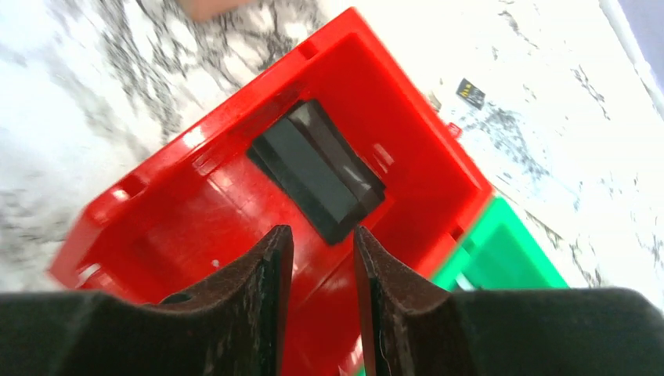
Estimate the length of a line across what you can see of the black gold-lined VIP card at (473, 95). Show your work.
Real span ≈ 2.4 cm
Edge pixels: (460, 85), (483, 103)
Apparent span = √((483 - 460)² + (103 - 85)²) = 29 px
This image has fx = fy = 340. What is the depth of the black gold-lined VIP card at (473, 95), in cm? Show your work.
Depth = focal length · real span / apparent span = 340 · 2.4 / 29 = 28.1 cm
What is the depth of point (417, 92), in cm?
16.2
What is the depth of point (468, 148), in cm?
25.9
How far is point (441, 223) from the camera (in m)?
0.17
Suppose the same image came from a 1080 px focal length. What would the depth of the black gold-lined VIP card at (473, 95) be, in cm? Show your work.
Depth = focal length · real span / apparent span = 1080 · 2.4 / 29 = 89.4 cm
